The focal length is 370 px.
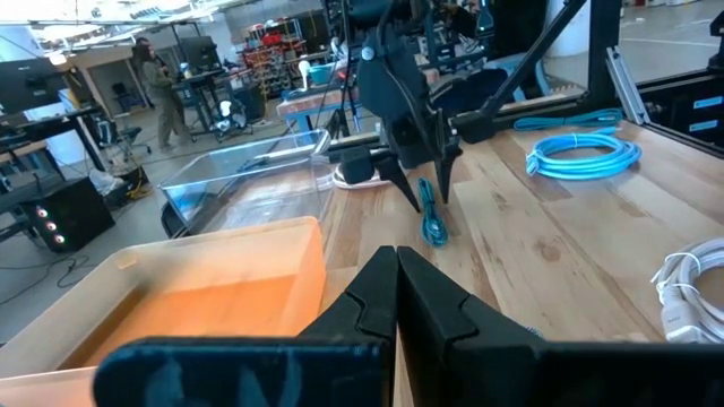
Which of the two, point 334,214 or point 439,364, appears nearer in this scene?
point 439,364

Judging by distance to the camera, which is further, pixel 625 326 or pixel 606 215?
pixel 606 215

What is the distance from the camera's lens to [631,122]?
0.613 meters

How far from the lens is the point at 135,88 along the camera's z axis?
4539mm

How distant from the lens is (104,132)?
4.092 meters

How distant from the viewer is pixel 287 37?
474.5 centimetres

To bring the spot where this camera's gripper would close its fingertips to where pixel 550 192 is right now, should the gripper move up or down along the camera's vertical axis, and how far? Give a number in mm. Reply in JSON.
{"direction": "up", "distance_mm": 37}

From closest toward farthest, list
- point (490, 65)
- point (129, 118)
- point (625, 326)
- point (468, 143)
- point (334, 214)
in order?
point (625, 326) → point (334, 214) → point (468, 143) → point (490, 65) → point (129, 118)

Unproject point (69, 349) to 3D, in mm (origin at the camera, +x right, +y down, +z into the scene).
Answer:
(-285, 138, 350)

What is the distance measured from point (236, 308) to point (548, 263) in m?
0.320

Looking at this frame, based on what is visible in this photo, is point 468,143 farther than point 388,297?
Yes

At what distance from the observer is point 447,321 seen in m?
0.064

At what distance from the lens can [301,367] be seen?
35 millimetres

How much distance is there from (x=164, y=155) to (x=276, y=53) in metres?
1.956

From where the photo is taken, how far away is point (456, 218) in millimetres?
457

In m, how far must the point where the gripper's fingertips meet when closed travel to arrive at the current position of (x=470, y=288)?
0.255

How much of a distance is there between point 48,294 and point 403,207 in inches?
120.46

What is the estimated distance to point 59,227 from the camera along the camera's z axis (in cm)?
297.6

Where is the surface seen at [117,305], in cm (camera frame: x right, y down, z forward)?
(-27.9, 11.2, 40.9)

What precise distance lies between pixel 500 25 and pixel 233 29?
12.661 feet

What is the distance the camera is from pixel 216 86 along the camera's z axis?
477.0cm

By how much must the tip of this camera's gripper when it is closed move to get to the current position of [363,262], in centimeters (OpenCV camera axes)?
(-1.1, 4.5, 31.0)

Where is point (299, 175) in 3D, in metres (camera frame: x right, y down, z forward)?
(-0.099, -0.047, 0.556)

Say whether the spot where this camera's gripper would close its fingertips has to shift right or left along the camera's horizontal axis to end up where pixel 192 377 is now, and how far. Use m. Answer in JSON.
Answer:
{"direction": "left", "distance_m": 0.027}

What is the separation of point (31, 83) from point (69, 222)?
1463 mm

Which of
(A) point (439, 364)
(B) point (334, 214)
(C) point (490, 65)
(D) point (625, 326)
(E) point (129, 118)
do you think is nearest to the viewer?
(A) point (439, 364)

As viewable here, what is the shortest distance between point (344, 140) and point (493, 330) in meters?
0.811
